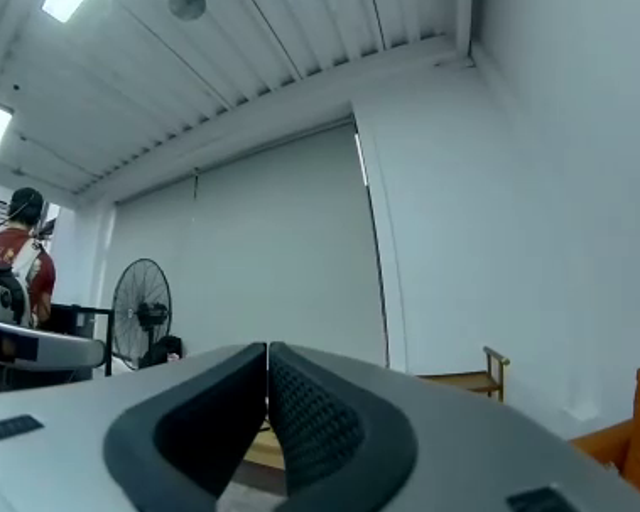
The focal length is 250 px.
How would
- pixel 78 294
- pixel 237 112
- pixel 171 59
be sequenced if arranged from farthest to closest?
pixel 78 294
pixel 237 112
pixel 171 59

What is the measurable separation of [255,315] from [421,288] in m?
1.142

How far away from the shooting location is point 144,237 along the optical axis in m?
2.381

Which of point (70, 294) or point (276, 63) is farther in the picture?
point (70, 294)

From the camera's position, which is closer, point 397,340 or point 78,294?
point 397,340

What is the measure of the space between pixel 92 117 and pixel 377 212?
103.71 inches

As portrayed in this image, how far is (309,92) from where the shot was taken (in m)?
1.699

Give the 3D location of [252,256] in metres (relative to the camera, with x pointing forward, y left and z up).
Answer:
(1.930, 0.520, -0.005)

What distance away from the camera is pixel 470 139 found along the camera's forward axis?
142.4cm

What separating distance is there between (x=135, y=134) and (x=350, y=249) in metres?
2.340

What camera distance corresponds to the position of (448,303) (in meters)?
1.366

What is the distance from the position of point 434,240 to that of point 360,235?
0.479 meters

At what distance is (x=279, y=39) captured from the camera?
1373mm

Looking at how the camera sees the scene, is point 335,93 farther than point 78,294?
No

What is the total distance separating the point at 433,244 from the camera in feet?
4.712

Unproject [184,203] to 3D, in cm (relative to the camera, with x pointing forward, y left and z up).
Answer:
(225.9, 133.3, 50.6)

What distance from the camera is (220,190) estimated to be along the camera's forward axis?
2.139 meters

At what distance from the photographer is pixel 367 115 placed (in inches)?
65.32

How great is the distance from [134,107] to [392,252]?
239.9cm

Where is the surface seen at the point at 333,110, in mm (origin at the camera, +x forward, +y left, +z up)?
(1800, -135, 1115)

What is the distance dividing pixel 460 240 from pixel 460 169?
0.429 meters

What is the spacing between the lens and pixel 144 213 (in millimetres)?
2447

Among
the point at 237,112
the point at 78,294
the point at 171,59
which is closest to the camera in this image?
the point at 171,59
